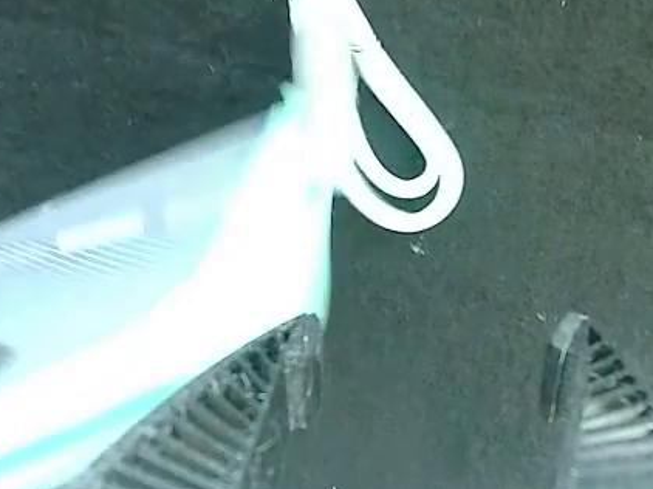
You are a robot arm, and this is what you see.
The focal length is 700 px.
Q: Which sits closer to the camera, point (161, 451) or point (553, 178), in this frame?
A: point (161, 451)
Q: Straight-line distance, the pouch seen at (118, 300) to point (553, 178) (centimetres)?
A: About 15.0 centimeters apart.
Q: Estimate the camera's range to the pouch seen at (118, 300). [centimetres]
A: Its depth is about 22.1 centimeters.
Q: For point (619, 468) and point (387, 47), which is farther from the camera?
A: That's point (387, 47).
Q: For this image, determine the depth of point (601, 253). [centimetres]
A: That's 23.8 centimeters.
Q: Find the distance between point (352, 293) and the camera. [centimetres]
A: That's 24.8 centimeters.
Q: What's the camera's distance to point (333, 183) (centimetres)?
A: 24.1 centimeters or so.
